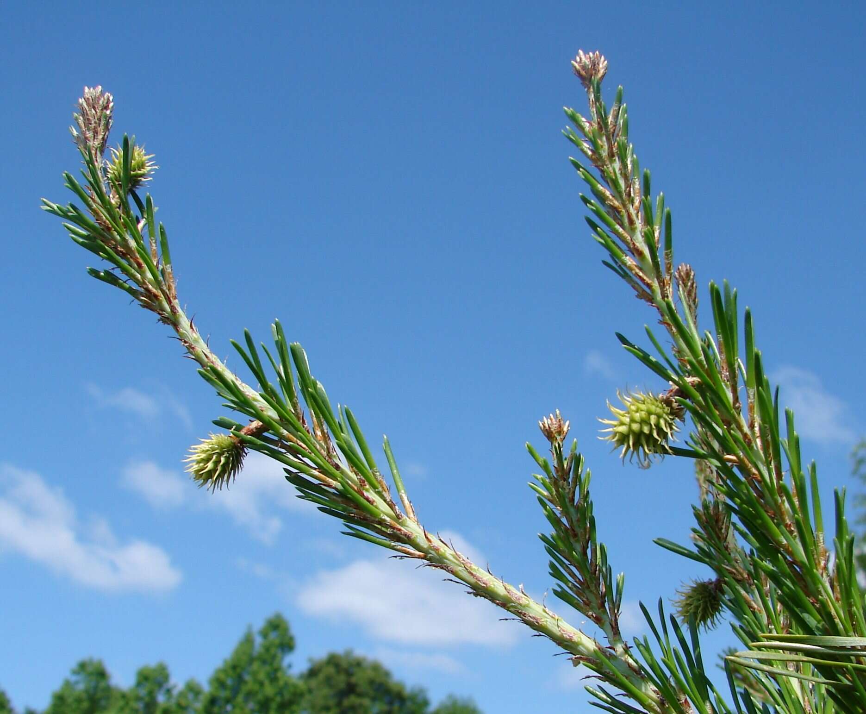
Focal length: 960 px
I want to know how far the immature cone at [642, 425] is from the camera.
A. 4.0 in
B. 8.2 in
B

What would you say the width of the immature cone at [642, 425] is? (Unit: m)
0.016 m

